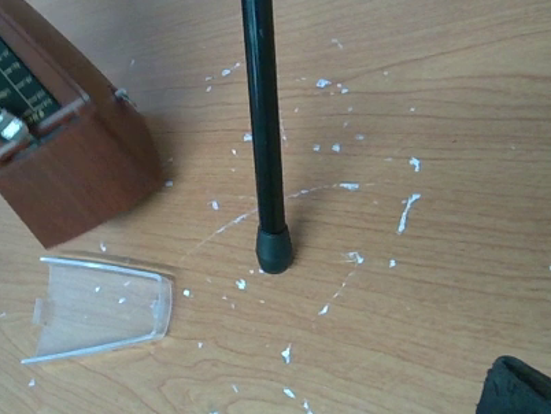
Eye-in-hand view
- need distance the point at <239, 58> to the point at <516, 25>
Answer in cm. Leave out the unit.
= 17.0
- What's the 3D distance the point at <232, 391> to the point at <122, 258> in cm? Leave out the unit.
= 13.2
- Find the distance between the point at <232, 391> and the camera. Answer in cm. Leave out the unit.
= 28.2
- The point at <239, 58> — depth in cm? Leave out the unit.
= 35.8
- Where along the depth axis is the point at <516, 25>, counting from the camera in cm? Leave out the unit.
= 25.5
